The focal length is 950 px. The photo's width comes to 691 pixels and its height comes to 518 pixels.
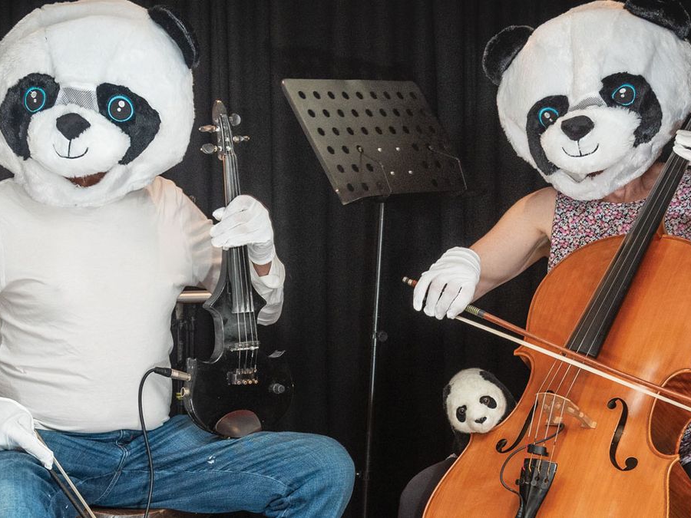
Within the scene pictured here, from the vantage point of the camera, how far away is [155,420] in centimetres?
201

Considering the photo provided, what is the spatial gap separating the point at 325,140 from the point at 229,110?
1.88 feet

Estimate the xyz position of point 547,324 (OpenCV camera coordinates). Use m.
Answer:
(0.41, 0.13, 1.92)

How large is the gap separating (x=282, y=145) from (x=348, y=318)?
563mm

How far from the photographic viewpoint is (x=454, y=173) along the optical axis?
2.50 m

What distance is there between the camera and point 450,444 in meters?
2.93

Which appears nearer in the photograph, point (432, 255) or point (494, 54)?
point (494, 54)

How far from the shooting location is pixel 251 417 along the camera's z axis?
2012 millimetres

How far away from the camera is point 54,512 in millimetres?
1768

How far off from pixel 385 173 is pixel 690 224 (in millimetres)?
726

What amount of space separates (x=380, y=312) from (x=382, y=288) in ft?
0.52

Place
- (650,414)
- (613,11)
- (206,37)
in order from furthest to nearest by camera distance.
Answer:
1. (206,37)
2. (613,11)
3. (650,414)

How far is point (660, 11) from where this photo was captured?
6.64 feet

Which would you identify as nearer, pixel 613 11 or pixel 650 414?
pixel 650 414

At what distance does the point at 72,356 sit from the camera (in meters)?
1.94

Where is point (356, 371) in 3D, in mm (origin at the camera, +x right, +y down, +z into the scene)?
(34, 348, 2918)

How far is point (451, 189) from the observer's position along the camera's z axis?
248 centimetres

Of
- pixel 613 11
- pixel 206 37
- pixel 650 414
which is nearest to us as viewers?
pixel 650 414

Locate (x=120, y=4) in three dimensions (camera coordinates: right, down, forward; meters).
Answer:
(-0.47, -0.54, 1.99)

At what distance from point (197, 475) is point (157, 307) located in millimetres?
366

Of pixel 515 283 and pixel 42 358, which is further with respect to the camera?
pixel 515 283

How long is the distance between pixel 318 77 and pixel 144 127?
101 centimetres

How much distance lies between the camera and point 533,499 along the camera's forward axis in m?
1.65
